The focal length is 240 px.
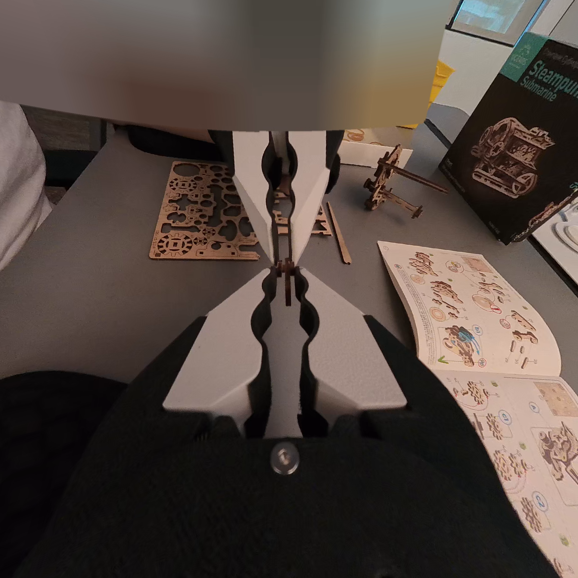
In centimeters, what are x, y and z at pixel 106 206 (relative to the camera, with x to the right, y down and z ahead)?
(-18.5, -8.4, 24.7)

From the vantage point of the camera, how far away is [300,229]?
15.3cm

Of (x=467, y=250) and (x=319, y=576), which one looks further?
(x=467, y=250)

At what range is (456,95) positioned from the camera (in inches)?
98.77

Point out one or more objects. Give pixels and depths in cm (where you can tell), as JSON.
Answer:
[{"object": "cut-out wooden parts sheet", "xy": [194, 219], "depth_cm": 25.3}, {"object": "loose wooden stick", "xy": [339, 234], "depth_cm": 27.8}, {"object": "partly built wooden model", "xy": [382, 184]}, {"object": "black kit box", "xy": [516, 156], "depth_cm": 30.7}]

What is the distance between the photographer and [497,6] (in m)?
2.081

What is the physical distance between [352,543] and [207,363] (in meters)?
0.054

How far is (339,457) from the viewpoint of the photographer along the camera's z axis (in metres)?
0.050

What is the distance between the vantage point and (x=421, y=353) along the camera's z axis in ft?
0.657

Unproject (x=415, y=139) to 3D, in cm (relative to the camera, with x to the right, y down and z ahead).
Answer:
(26.0, -30.7, 49.7)

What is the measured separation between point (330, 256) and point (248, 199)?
128 mm

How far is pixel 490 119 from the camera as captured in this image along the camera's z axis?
1.113ft

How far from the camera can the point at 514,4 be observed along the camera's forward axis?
2076 mm

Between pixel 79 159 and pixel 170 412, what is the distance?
576 millimetres

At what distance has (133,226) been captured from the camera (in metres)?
0.238

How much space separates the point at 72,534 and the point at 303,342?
0.162 meters

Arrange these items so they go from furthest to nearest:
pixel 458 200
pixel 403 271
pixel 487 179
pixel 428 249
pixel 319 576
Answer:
pixel 458 200, pixel 487 179, pixel 428 249, pixel 403 271, pixel 319 576

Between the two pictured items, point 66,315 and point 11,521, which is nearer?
point 11,521
